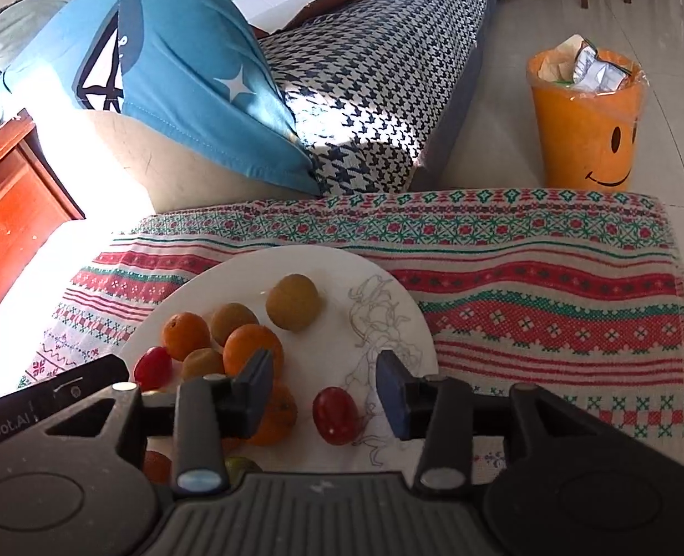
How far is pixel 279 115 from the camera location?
0.303 metres

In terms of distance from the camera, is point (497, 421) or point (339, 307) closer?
point (497, 421)

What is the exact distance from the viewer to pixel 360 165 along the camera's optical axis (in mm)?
385

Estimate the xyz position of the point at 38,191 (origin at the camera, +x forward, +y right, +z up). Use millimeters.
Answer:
(396, -369, 103)

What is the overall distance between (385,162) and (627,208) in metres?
0.292

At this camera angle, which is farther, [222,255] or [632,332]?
[222,255]

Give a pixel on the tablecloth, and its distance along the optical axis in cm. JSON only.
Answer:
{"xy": [548, 311], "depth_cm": 18.1}

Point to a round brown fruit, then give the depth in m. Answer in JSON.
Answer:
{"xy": [293, 302], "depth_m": 0.220}

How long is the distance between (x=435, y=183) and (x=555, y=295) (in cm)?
48.1

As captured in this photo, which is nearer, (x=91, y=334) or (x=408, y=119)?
(x=91, y=334)

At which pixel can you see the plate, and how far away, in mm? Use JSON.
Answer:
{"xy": [354, 288], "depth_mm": 223}

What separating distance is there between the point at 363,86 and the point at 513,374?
37.9 cm

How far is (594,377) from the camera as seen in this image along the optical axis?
15.4 centimetres

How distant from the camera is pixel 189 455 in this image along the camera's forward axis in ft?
0.206

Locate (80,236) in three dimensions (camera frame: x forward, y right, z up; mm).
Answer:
(406, -301, 46)

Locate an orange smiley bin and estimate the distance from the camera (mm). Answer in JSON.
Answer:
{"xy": [587, 127], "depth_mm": 485}

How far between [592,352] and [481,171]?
0.689 meters

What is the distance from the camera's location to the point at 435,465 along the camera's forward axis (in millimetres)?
63

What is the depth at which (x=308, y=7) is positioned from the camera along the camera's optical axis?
1.685 ft

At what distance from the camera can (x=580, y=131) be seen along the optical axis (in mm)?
497

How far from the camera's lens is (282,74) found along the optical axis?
14.49 inches

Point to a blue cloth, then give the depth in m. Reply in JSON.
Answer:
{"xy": [171, 55], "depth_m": 0.234}
